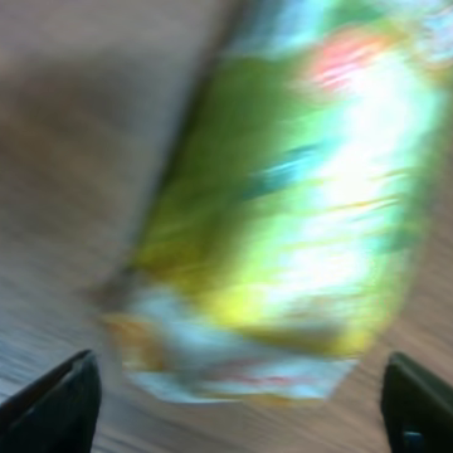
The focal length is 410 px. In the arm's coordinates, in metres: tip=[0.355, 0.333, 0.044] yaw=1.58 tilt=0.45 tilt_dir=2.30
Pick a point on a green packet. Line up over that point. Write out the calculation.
Green packet: at (219, 344)
Spot straight below the gripper: (215, 342)
Error right in the picture ≈ 0.002 m
Error up in the picture ≈ 0.000 m
Picture right, in the arm's axes = (cos(yaw), sin(yaw)) = (cos(1.58), sin(1.58)) = (-0.009, 1.000)
Picture up, in the arm's axes = (-sin(yaw), cos(yaw)) = (-1.000, -0.009)
Move = error right × picture right + error up × picture up = 0.002 × (-0.009, 1.000) + 0.000 × (-1.000, -0.009) = (0.000, 0.002) m
Target = tip + move = (0.355, 0.333) + (0.000, 0.002) = (0.355, 0.335) m
Length of the move = √(0.000² + 0.002²) = 0.002 m
Lined up already (within 0.02 m)? 0.002 < 0.02, so yes
